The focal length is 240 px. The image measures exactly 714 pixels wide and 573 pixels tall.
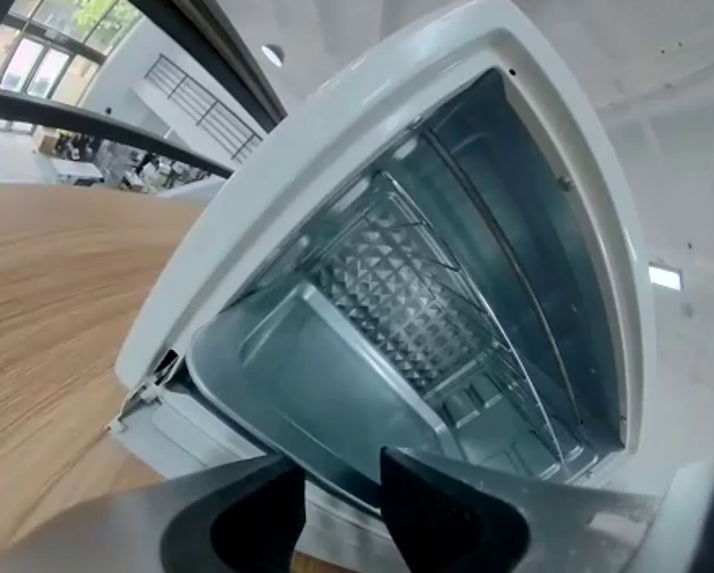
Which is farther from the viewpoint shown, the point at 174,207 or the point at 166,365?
the point at 174,207

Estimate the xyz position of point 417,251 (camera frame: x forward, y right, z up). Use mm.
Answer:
(328, 80, 47)

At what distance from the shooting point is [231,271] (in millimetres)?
88

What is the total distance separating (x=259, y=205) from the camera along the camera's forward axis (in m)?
0.078

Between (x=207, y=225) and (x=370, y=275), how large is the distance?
0.875 feet

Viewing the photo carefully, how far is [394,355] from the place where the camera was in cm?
36.7

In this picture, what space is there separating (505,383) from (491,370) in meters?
0.036

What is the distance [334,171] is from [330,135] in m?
0.012

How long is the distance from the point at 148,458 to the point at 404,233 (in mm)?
328

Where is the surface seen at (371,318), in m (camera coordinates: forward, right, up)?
(0.350, 0.021, -0.045)

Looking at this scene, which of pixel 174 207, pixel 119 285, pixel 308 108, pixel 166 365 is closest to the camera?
pixel 308 108

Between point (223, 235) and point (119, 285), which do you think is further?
point (119, 285)

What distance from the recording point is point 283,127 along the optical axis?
0.238 ft

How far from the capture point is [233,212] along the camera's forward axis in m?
0.077

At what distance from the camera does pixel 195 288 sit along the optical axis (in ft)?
0.270

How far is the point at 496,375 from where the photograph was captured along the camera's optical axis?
12.91 inches

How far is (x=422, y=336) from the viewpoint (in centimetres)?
36.3
